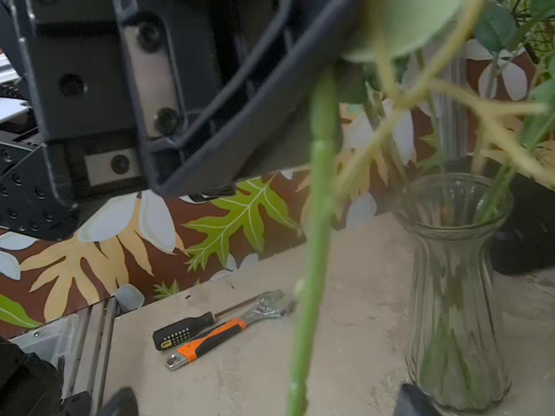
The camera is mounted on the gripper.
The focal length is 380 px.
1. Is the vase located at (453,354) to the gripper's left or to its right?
Right.
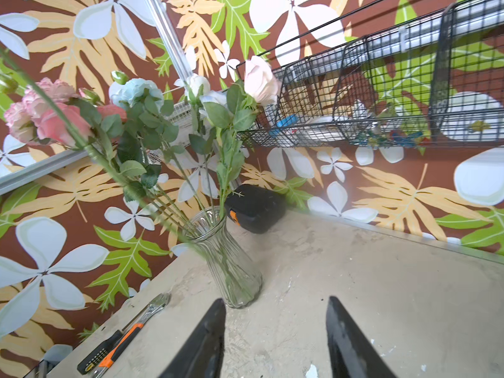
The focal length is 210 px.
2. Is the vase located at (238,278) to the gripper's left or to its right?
Left.
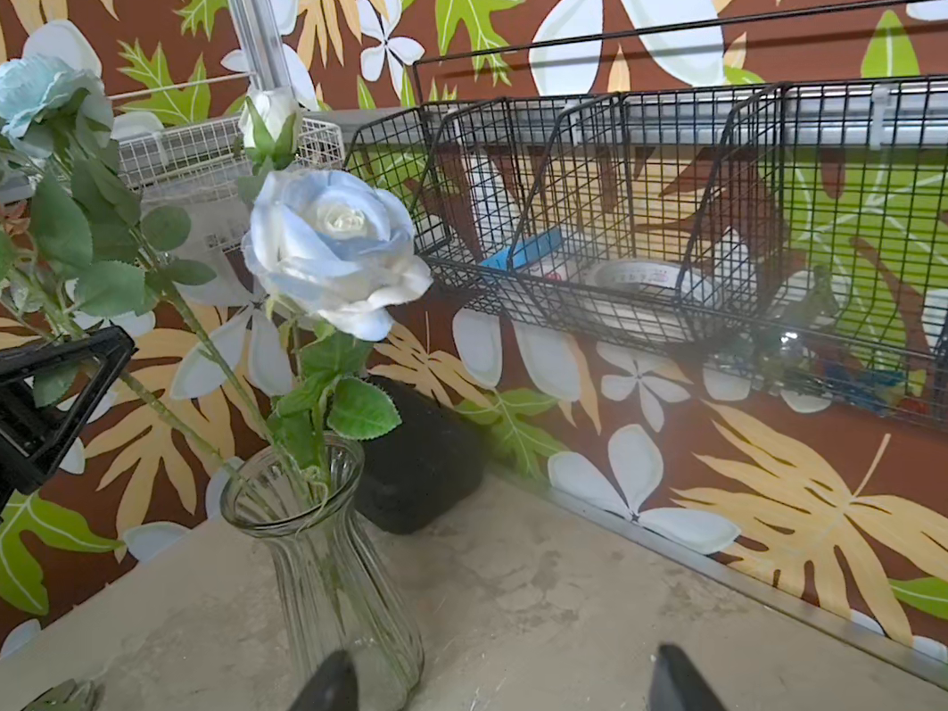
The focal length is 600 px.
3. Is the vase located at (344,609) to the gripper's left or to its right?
Left.
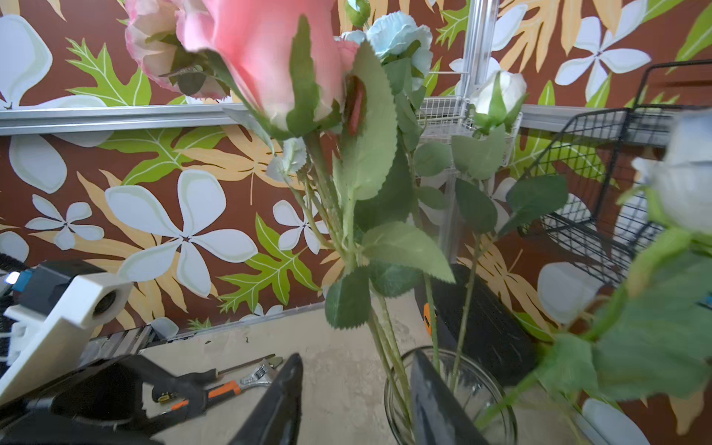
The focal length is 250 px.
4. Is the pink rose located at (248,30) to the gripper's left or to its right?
Left.
